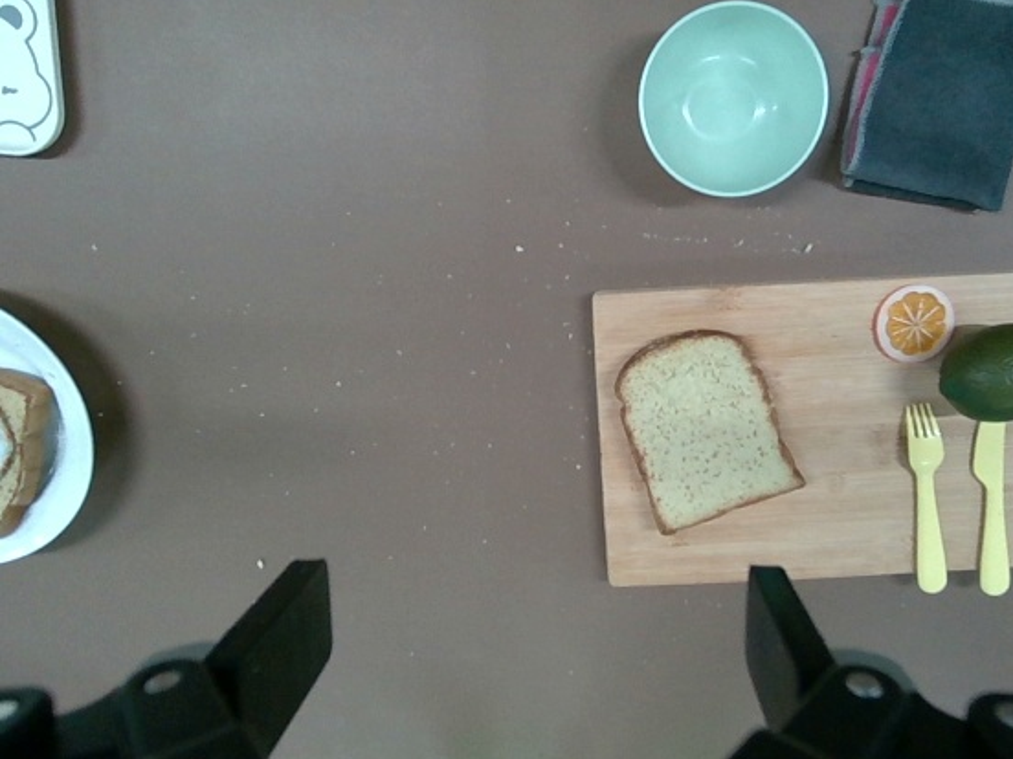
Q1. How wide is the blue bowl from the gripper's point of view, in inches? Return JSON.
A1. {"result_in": 4.7}

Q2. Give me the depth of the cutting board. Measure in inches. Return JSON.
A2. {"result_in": 20.7}

